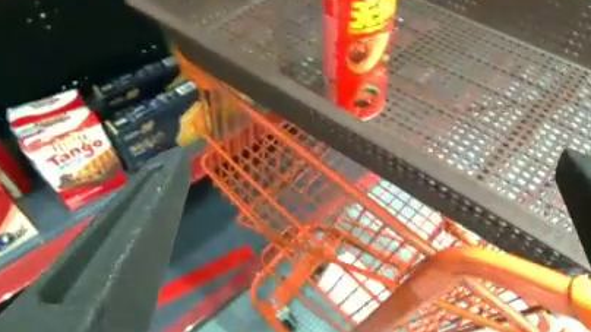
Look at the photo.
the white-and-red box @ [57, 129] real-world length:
15.7 cm.
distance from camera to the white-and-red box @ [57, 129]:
63.8 cm.
